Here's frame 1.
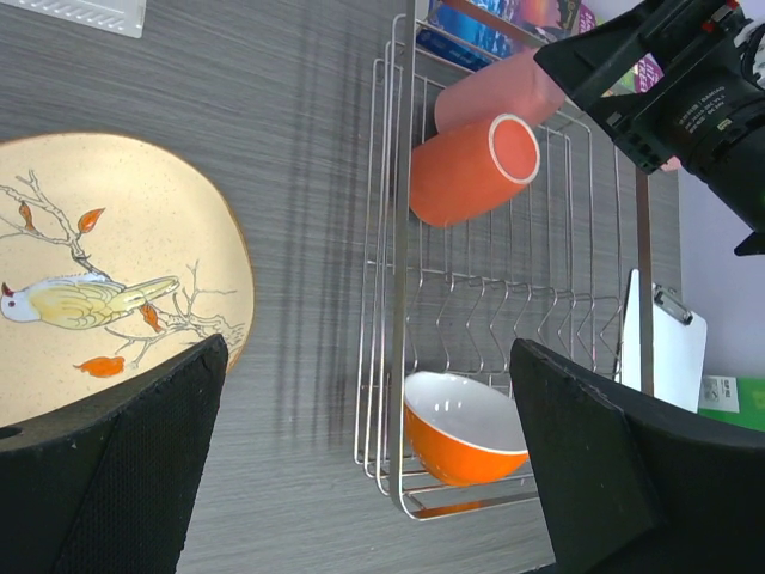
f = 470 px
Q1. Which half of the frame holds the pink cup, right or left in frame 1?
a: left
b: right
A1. b

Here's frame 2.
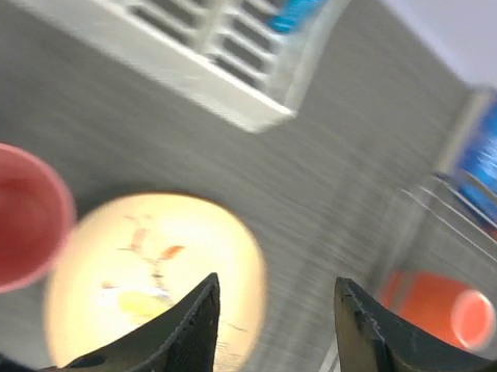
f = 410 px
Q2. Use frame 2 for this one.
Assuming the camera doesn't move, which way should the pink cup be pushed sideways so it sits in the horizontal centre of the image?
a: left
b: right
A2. b

